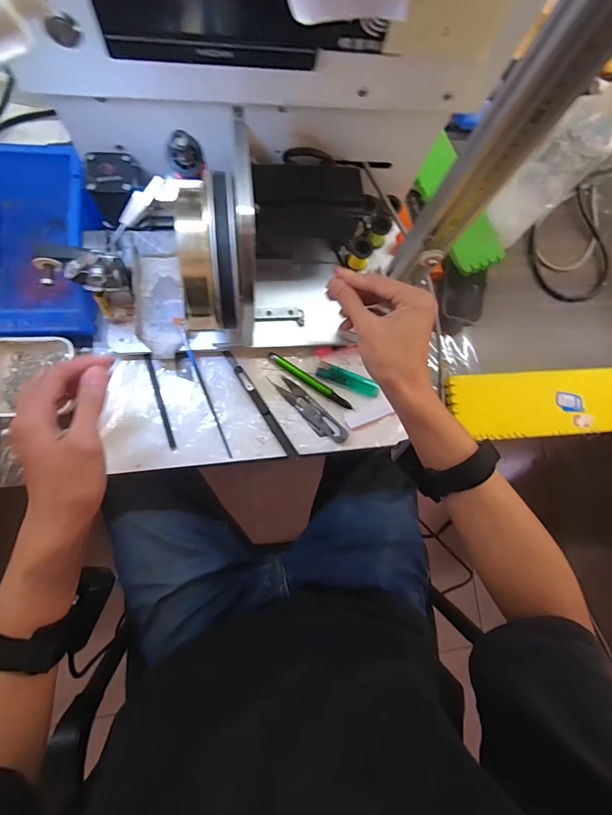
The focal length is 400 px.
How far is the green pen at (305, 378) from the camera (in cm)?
47.1
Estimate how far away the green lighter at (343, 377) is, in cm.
47.7
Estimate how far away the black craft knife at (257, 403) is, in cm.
45.8
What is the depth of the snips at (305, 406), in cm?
46.3
